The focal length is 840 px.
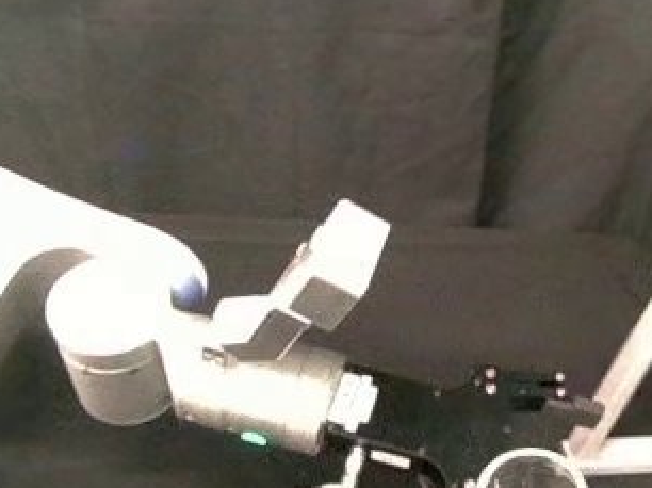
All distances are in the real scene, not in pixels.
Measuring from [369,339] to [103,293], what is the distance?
1.035 ft

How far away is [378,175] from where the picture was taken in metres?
0.872

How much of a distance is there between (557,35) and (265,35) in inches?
10.93

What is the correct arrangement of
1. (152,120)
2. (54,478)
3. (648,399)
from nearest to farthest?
(54,478)
(648,399)
(152,120)

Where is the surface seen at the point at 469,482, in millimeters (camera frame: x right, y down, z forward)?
(74, 124, 427)

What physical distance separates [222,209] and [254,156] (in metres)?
0.072

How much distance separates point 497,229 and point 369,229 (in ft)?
1.894

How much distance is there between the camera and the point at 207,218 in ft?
2.900

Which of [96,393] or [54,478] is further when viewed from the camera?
[54,478]

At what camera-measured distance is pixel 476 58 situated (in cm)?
79.5

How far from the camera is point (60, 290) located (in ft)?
1.480

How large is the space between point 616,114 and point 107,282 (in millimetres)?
576

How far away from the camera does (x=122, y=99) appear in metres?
0.842

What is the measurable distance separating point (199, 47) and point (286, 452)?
1.329 feet

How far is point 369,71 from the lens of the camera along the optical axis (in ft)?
2.654

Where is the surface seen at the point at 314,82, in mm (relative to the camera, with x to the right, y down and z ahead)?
(-9, -155, 820)

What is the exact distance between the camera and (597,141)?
2.787 feet

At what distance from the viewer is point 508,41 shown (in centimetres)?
80.2

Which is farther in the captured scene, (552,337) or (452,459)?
(552,337)

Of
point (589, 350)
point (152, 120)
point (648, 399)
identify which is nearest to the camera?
point (648, 399)

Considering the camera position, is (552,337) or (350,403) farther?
(552,337)

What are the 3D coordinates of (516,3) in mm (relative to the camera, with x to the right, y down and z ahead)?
(180, -229, 782)

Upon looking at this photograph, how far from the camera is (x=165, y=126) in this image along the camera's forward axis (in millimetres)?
856
